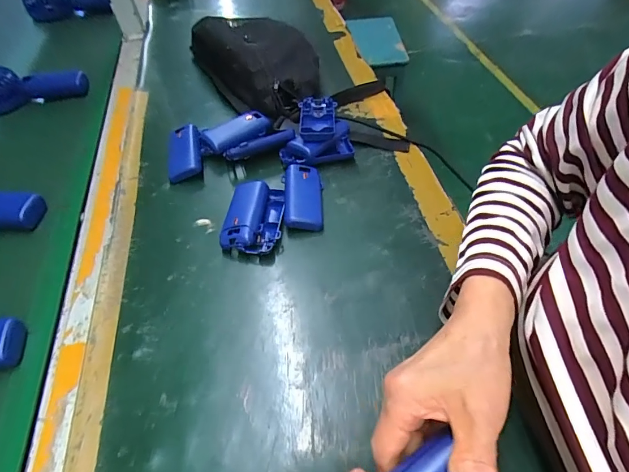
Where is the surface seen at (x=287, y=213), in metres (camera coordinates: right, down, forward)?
(-0.031, -0.025, 0.411)

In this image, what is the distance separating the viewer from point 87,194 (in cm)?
46.4

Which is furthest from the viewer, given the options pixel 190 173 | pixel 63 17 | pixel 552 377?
pixel 63 17

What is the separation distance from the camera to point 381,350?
0.33 m

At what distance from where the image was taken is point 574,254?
23.8 centimetres

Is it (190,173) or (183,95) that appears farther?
(183,95)

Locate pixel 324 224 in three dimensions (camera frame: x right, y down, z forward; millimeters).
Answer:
(12, -13, 421)

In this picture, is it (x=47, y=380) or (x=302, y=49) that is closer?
(x=47, y=380)

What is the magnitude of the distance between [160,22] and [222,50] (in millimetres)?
368

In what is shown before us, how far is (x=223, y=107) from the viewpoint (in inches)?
23.25

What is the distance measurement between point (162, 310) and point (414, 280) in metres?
0.25

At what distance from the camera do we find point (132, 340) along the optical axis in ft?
1.11

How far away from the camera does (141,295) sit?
0.37 m

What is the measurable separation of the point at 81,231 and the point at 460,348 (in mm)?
426

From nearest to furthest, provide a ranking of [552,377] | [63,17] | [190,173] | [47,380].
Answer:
1. [552,377]
2. [47,380]
3. [190,173]
4. [63,17]

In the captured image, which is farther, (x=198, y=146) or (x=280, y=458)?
(x=198, y=146)

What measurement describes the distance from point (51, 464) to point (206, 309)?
16.1 cm

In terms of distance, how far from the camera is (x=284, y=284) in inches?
14.68

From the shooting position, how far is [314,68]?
0.58m

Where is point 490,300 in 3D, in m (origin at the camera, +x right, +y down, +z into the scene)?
(0.113, 0.042, 0.235)

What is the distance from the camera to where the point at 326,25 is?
796 millimetres

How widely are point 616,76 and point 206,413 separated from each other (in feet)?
1.27

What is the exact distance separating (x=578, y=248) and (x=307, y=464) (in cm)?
24.5
